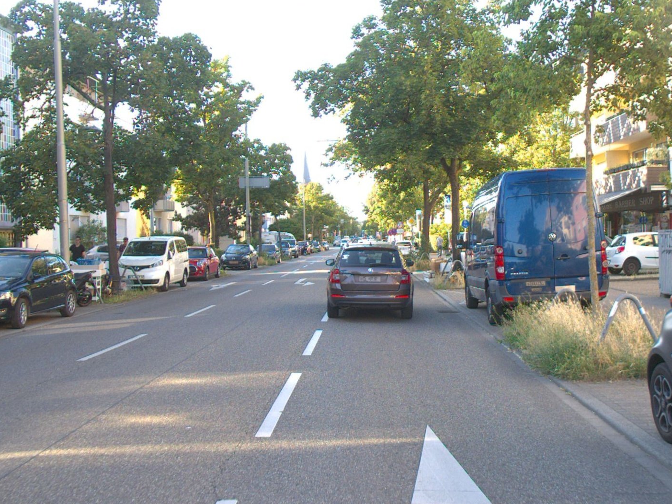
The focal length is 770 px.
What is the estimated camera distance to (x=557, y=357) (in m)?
8.92

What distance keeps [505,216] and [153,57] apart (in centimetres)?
1549

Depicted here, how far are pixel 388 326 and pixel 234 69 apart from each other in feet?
89.3

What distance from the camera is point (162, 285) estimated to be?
26614mm

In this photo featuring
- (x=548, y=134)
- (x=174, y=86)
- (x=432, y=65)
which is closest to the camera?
(x=432, y=65)

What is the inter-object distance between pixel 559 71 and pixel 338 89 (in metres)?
17.0

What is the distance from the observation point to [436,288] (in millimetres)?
24839

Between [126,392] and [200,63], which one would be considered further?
[200,63]

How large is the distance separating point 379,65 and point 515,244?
48.4 ft

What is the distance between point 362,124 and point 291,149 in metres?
30.3

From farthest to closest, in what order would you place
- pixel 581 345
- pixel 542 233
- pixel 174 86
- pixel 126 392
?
pixel 174 86 > pixel 542 233 > pixel 581 345 > pixel 126 392

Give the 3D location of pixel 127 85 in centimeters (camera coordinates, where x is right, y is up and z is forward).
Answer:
(-612, 467, 2290)

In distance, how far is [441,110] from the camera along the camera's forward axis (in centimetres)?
2340

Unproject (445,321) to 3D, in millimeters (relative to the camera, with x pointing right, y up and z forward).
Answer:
(2133, -1293, 15011)

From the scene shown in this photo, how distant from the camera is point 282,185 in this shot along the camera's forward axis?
5504cm

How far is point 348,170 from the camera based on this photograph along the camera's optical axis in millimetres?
40724

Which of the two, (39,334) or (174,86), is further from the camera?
(174,86)

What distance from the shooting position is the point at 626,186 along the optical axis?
3776 cm

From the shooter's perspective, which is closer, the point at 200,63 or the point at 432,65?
the point at 432,65

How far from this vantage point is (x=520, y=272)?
13045mm

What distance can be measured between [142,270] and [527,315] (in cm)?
1774

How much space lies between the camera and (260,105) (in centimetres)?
3932

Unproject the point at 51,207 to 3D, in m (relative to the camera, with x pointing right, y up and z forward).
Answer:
(-7.99, 1.19, 22.16)
